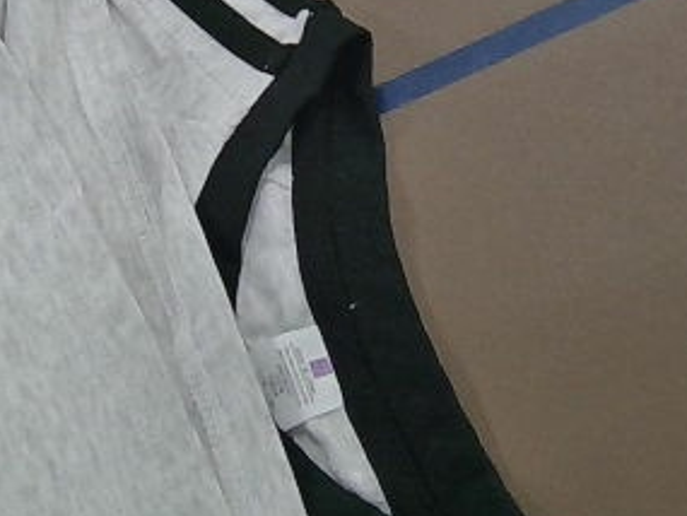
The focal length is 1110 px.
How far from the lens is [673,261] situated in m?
0.29

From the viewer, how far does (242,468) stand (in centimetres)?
31.0

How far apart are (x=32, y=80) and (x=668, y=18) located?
20.5 centimetres

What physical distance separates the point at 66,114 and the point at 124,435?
11.6 cm

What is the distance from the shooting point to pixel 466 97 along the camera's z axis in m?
0.33

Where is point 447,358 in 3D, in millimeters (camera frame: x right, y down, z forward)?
(28, 27, 302)

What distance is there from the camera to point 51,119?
367 mm

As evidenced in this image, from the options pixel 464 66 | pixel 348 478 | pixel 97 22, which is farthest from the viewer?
pixel 97 22

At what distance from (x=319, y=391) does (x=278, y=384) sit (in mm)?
13

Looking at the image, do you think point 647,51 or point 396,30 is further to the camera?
point 396,30

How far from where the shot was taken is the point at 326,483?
0.987 ft

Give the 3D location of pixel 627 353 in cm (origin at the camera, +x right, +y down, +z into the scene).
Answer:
(7.2, 2.4, 28.7)

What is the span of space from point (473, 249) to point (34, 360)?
14.0cm

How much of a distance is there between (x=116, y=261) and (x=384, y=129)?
0.09m

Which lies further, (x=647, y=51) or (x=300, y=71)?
(x=300, y=71)

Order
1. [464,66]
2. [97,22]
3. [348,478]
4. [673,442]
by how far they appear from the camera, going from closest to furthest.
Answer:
[673,442] < [348,478] < [464,66] < [97,22]

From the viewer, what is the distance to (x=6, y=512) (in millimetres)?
329

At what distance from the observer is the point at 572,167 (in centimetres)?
30.9

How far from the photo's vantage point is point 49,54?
382mm

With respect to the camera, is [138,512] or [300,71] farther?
[300,71]

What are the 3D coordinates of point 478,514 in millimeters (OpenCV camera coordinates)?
(34, 65, 285)

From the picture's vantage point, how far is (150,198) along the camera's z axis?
35.2 cm
